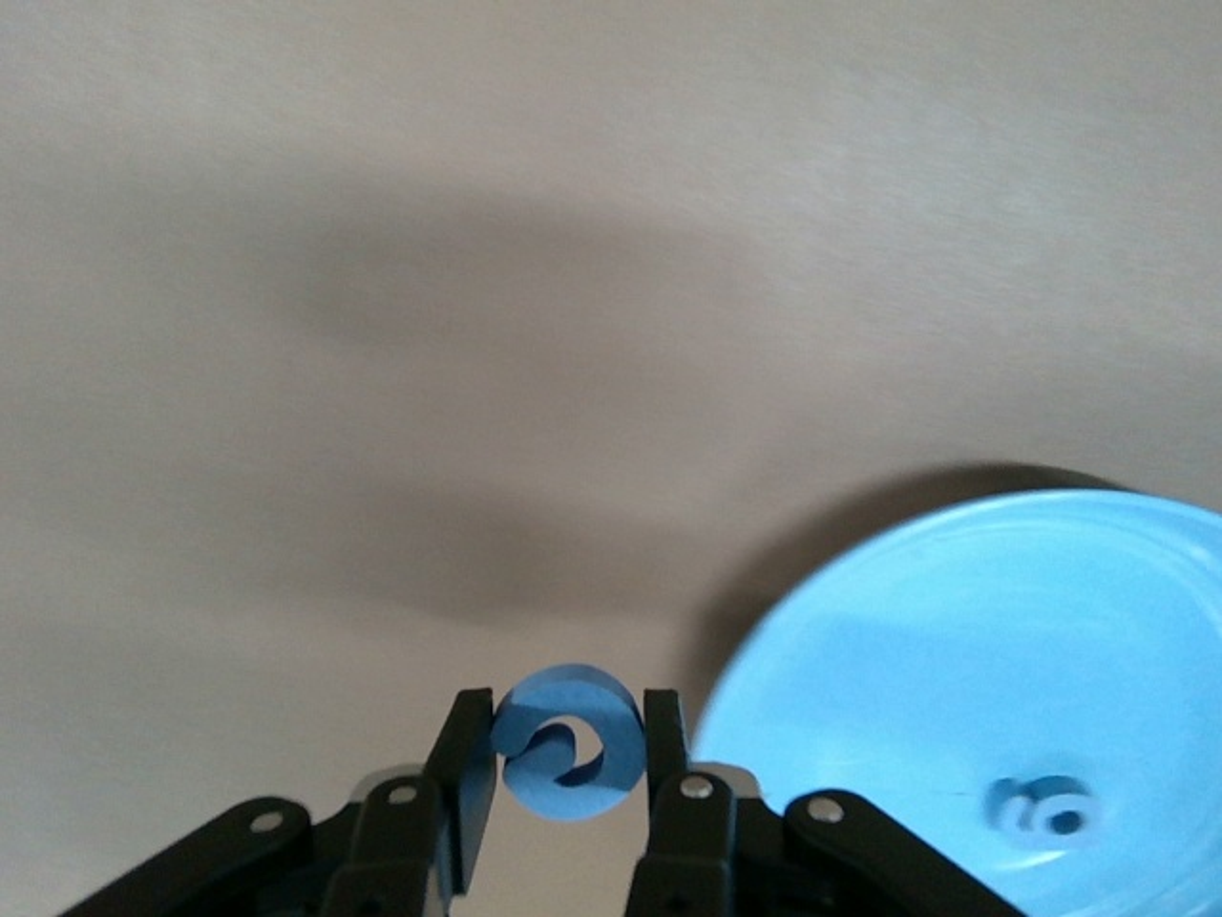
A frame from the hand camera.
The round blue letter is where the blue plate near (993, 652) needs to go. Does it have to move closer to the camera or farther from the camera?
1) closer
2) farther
1)
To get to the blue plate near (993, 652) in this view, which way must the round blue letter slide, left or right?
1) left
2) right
2)
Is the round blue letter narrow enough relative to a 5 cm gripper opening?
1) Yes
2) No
1)
